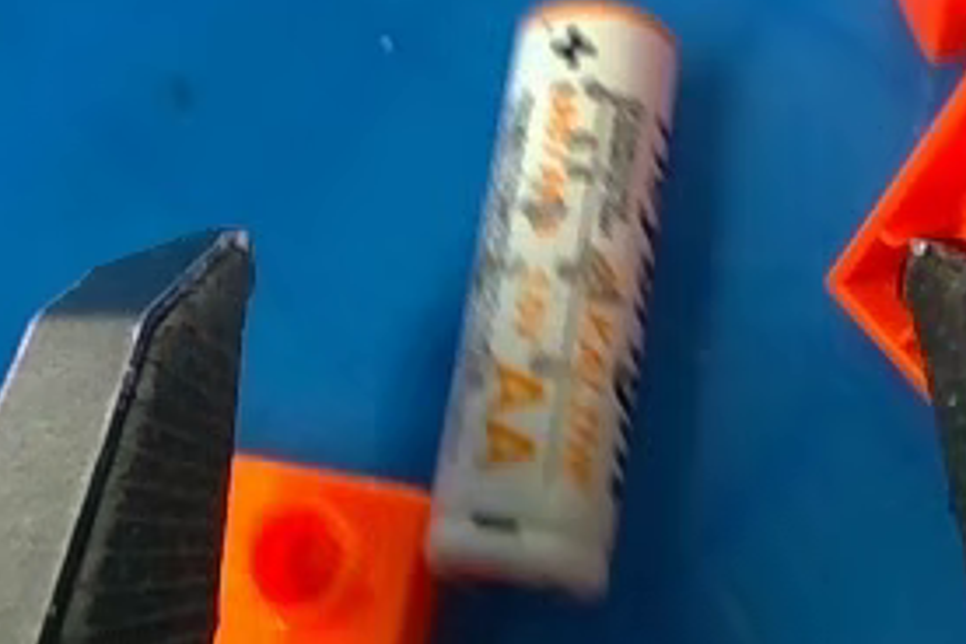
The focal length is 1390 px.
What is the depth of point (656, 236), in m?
0.120
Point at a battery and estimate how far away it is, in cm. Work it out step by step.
Location: (572, 208)
Edge pixels: (475, 281), (645, 305)
Size in the image = sqrt((645 - 475)^2 + (305 - 281)^2) = 172 px
Real size ≈ 1.4 cm
Distance from the camera = focal length * real size / size in the image = 1390 * 1.4 / 172 = 11.3 cm
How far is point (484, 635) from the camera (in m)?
0.107
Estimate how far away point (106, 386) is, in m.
0.075
